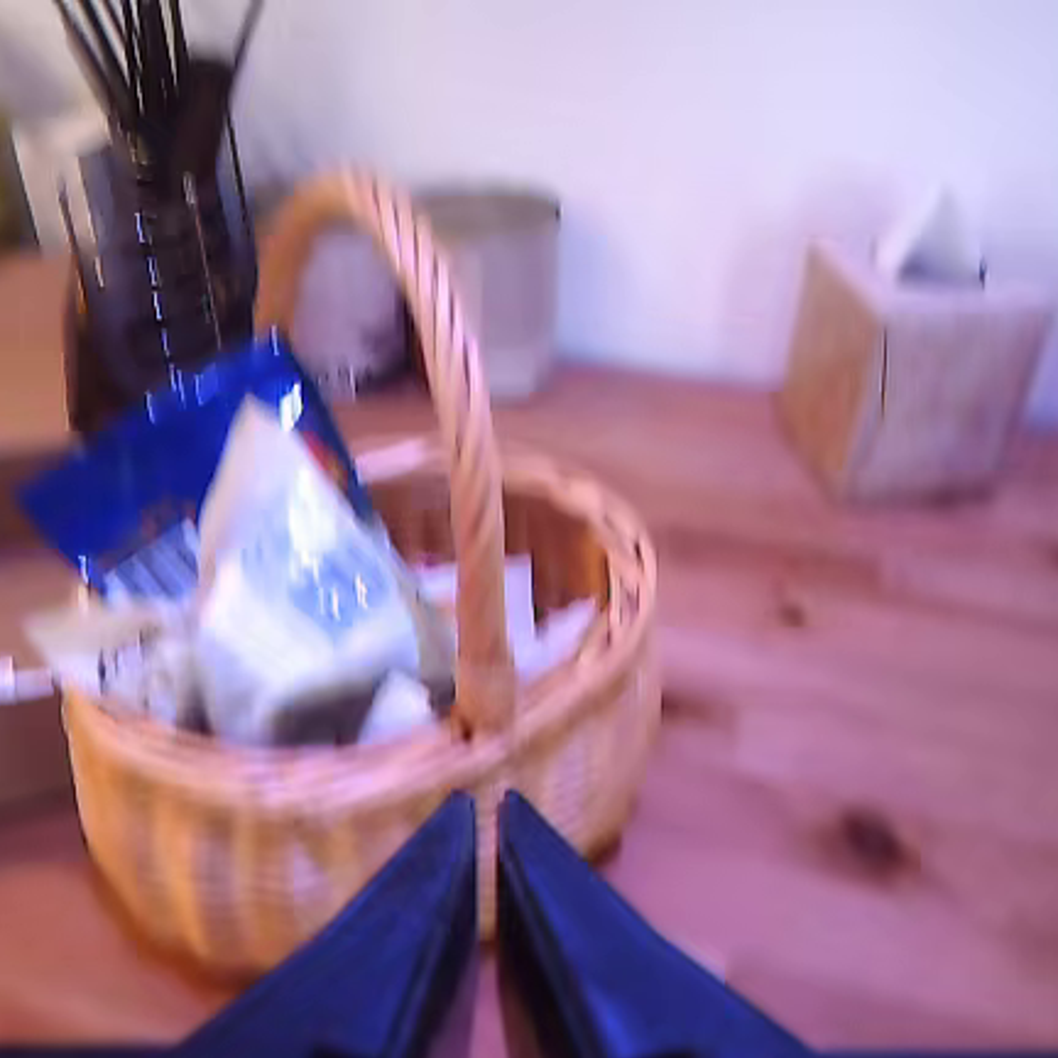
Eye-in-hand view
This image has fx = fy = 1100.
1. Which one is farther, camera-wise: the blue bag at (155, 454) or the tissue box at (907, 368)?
Looks like the tissue box.
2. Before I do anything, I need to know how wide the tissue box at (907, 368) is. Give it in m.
Looks like 0.138 m.
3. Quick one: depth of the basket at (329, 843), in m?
I'd say 0.330 m.
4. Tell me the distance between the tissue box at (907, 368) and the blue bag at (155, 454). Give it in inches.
About 16.4 in.
